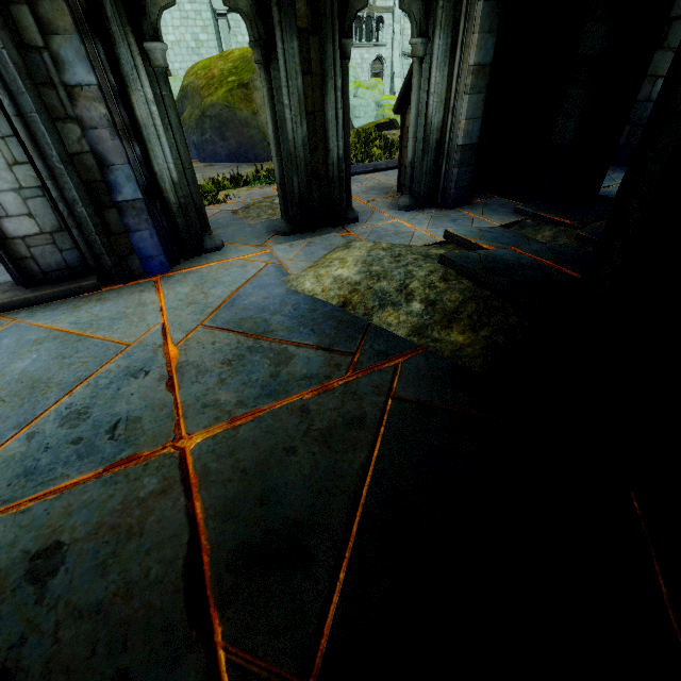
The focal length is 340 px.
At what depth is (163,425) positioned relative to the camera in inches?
93.4

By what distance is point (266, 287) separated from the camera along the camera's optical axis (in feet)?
12.7

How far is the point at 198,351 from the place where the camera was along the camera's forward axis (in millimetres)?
3006

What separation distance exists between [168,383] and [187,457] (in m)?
0.78

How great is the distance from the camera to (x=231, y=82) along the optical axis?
486 inches

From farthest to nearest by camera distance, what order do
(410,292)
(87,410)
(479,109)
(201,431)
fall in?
(479,109) > (410,292) > (87,410) > (201,431)

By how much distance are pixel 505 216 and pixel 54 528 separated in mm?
6231

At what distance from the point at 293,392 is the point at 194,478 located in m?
0.86

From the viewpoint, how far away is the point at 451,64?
4.77m

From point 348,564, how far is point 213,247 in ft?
14.0

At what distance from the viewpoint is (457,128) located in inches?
202

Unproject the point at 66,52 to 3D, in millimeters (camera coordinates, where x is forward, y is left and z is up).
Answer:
(2975, 2394, 2514)

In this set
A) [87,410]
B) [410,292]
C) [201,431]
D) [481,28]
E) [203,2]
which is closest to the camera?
[201,431]

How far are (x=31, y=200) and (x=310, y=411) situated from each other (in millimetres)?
3630

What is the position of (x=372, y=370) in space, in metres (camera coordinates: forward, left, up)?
(2.71, -0.26, -0.24)

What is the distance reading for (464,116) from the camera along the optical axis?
499cm

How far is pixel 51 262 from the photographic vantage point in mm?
3785

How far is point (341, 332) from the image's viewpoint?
10.3 ft

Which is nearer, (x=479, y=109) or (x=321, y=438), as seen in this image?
(x=321, y=438)

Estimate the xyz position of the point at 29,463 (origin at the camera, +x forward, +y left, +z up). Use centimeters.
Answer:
(218, 199, -79)

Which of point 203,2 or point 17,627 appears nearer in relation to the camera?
point 17,627

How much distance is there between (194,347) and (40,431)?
1181 mm

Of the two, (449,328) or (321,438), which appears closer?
(321,438)
